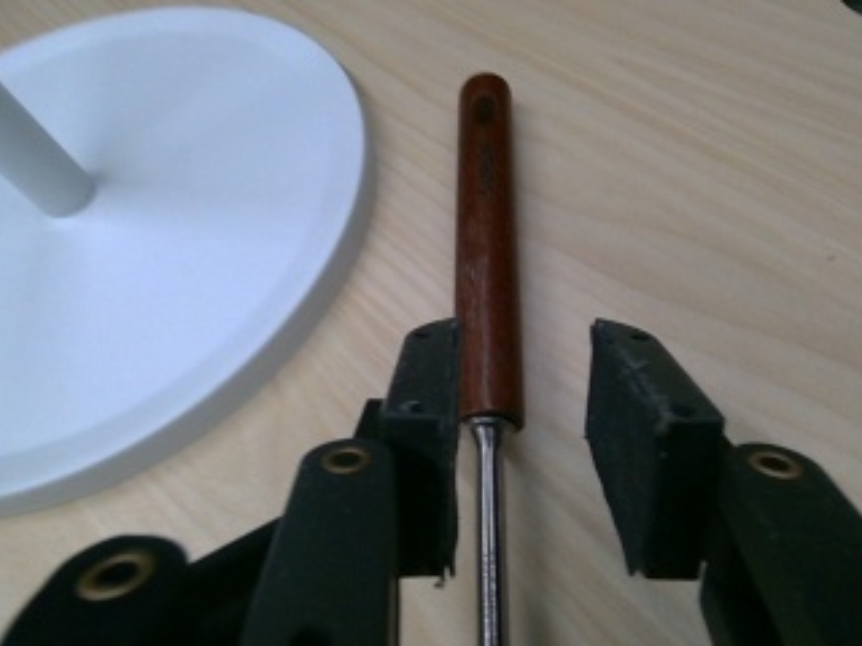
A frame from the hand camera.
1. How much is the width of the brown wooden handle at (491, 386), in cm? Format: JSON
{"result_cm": 1.7}
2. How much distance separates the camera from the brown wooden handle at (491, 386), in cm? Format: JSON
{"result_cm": 13.2}
